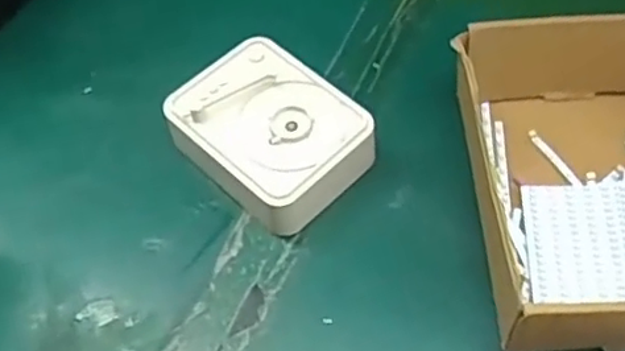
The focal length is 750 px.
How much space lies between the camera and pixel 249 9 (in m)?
0.634

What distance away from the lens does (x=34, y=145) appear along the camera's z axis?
1.909 ft

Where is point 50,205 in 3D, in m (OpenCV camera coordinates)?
(-0.187, 0.021, 0.553)

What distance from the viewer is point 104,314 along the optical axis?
497 millimetres

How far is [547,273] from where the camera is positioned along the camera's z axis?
471 millimetres

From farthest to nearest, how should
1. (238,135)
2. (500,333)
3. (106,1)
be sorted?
1. (106,1)
2. (238,135)
3. (500,333)

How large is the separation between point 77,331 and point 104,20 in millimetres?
270

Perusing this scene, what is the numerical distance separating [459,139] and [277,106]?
0.139 m

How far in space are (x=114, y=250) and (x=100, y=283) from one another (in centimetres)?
2.5

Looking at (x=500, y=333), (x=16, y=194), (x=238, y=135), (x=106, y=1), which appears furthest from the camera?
(x=106, y=1)

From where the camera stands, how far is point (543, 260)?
0.477 m

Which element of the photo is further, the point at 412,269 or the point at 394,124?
the point at 394,124

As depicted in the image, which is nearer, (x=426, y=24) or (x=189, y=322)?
(x=189, y=322)

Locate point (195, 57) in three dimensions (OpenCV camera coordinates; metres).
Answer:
(-0.094, -0.095, 0.610)

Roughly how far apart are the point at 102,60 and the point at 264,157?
0.636 feet

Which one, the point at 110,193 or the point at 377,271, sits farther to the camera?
the point at 110,193

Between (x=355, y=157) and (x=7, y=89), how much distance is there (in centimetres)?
28.3

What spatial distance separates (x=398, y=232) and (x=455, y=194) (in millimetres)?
52

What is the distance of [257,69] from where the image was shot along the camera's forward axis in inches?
21.20

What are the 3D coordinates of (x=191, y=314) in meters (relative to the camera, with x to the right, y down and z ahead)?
(-0.077, 0.089, 0.488)

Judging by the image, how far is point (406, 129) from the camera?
55.7cm

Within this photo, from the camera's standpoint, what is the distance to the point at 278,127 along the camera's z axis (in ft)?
1.667

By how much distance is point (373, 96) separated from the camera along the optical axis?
57.5cm
